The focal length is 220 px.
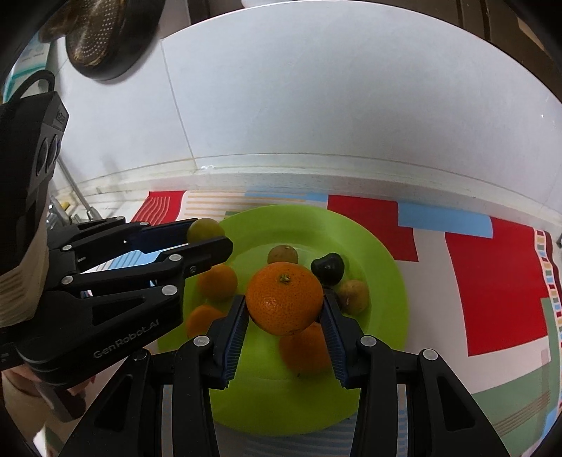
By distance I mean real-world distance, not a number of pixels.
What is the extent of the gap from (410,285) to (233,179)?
0.804 ft

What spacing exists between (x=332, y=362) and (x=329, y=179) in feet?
0.689

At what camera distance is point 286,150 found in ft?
0.804

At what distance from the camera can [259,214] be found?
23.9cm

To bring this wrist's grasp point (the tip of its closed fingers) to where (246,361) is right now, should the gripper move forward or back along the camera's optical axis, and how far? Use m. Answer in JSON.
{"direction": "forward", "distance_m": 0.021}

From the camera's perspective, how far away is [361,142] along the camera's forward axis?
0.705ft

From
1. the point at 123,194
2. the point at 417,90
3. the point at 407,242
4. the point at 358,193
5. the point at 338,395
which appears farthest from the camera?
the point at 123,194

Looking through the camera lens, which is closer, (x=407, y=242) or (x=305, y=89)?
(x=305, y=89)

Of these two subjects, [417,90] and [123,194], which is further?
[123,194]

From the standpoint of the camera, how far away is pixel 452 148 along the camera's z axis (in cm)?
18.0

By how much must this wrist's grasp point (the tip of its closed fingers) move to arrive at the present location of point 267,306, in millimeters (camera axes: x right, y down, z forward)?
(-9, -6, -29)

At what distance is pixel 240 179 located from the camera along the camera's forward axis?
272 millimetres

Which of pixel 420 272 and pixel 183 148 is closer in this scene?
pixel 420 272

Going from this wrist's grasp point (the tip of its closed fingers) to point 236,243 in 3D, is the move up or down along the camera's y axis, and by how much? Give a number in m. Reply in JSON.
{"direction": "up", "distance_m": 0.034}

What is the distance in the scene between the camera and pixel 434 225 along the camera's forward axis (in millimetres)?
219

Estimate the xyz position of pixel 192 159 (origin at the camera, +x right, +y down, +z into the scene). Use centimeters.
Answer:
(-13.4, -12.0, 27.9)

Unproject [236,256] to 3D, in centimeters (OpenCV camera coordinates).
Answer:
(-4.9, 1.5, 22.0)

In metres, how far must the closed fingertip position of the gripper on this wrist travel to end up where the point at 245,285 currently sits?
0.077

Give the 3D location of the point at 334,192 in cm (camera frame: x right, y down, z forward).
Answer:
(6.1, -6.0, 25.2)

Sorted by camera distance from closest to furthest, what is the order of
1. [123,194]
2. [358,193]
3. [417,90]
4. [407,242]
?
[417,90] → [407,242] → [358,193] → [123,194]

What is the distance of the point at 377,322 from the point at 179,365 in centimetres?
14.3

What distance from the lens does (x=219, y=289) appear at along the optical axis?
0.173m

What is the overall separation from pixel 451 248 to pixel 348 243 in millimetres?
134

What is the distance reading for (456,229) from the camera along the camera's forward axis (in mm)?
210

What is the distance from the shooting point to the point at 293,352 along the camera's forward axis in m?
0.127

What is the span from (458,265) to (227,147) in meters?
0.316

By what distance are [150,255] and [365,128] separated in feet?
0.980
